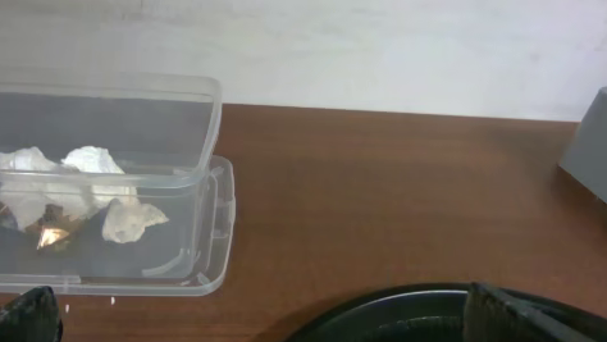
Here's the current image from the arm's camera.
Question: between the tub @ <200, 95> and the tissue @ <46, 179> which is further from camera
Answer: That's the tub.

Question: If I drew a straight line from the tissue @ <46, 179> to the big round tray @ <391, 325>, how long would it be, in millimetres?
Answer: Around 252 mm, point to point.

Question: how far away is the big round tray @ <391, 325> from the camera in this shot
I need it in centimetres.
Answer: About 30.7 cm from the camera.

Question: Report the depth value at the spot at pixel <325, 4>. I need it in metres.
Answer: Roughly 0.564 m from the viewpoint.

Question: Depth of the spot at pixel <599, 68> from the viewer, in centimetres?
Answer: Depth: 65.9 cm.

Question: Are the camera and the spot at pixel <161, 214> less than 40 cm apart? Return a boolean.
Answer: True

